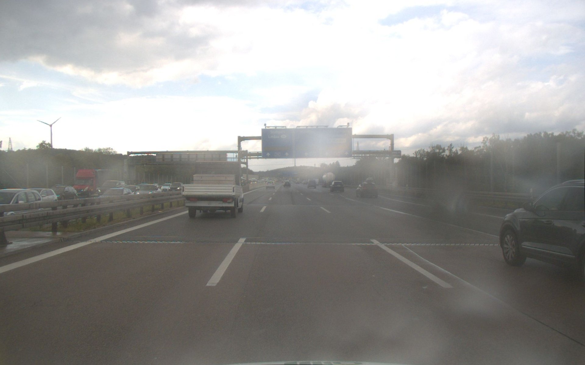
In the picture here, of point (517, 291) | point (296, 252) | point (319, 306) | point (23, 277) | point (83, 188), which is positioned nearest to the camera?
point (319, 306)

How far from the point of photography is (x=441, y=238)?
518 inches

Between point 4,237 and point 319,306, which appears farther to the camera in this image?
point 4,237

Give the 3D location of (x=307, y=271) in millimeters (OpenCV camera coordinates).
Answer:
(173, 1455, 8166)

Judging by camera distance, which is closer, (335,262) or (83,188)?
(335,262)

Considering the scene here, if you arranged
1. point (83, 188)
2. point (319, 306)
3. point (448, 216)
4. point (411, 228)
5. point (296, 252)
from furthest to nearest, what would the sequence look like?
1. point (83, 188)
2. point (448, 216)
3. point (411, 228)
4. point (296, 252)
5. point (319, 306)

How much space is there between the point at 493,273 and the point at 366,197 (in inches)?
1634

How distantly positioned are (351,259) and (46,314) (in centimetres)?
551

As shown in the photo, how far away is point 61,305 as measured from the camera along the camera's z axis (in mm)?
5776

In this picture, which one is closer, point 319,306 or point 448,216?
point 319,306

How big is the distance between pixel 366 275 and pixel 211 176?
12.9 m

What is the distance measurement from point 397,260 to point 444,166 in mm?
46032

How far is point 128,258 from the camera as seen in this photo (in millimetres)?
9371

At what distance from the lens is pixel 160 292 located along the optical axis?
259 inches

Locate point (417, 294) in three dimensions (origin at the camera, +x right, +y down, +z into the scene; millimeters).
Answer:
(1598, 1466, 6543)

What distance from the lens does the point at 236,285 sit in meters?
7.01

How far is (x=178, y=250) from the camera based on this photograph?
1066 cm

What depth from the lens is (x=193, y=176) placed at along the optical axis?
19666mm

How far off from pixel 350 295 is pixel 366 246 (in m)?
4.91

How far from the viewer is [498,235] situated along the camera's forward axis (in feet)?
45.8

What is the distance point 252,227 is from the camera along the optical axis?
618 inches

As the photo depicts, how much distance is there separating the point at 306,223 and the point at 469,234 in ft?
19.1

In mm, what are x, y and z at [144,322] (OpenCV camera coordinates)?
(-1675, 1499, 5397)
